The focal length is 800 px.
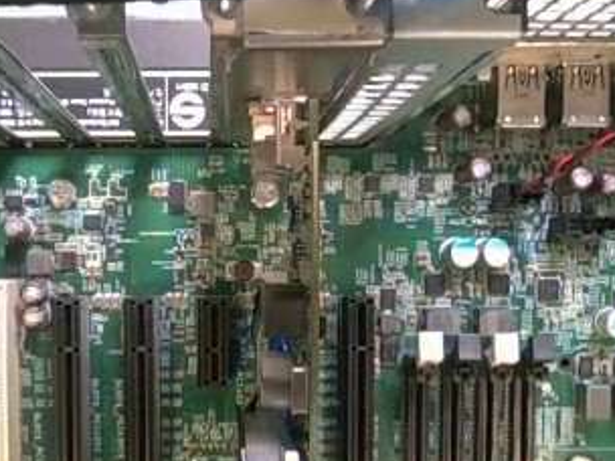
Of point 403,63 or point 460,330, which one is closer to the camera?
point 403,63

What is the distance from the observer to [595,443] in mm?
239

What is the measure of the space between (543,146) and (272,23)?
13.9 cm

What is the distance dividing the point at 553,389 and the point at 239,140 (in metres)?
0.12

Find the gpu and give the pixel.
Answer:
(278, 385)

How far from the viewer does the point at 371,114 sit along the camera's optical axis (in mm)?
186

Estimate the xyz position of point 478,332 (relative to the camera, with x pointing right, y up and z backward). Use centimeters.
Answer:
(4.9, -3.0, -23.6)

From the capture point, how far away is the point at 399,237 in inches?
9.30

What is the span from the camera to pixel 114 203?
0.745ft

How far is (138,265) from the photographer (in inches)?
8.93

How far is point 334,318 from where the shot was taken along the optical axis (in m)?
0.23

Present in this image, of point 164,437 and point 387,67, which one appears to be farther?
point 164,437

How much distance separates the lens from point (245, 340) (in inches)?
8.99

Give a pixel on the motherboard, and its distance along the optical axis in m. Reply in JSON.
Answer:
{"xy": [96, 223], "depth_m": 0.225}

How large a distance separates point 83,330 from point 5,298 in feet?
0.08

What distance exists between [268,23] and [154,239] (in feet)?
0.38

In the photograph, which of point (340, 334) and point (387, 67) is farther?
point (340, 334)

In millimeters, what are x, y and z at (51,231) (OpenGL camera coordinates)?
(-74, 0, -224)

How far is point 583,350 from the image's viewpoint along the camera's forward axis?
24.1cm
